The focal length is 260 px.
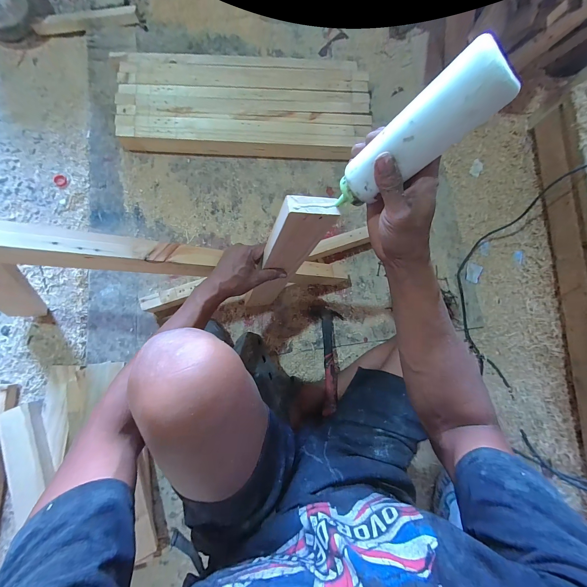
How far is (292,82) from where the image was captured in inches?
29.99

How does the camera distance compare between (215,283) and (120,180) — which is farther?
(120,180)

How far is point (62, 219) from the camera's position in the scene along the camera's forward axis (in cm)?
73.7

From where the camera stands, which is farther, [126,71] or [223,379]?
[126,71]

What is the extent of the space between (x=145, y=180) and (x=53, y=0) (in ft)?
2.312

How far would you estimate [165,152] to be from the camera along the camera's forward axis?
0.763 m

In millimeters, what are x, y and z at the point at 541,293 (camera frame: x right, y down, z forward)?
(723, 1, 748)

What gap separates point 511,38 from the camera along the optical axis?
73.7cm

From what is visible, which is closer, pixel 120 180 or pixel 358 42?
pixel 120 180

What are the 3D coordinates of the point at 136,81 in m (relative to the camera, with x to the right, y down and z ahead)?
(-0.447, -0.604, 0.732)

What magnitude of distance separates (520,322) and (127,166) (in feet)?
4.088

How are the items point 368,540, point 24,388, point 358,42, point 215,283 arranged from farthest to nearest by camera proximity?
point 358,42, point 24,388, point 215,283, point 368,540

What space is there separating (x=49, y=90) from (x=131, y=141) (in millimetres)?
349

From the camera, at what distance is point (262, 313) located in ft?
2.394

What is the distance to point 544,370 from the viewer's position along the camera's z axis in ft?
2.379

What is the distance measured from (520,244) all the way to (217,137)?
0.963 m

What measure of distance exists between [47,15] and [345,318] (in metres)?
1.352

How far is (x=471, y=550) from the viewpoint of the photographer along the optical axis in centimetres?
20.7

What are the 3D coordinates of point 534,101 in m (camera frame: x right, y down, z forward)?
(0.744, -0.591, 0.790)

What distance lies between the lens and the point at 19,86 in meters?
0.795

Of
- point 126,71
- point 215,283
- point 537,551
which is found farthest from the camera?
point 126,71

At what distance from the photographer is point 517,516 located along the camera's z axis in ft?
0.702

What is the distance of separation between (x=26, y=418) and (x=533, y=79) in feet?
5.657
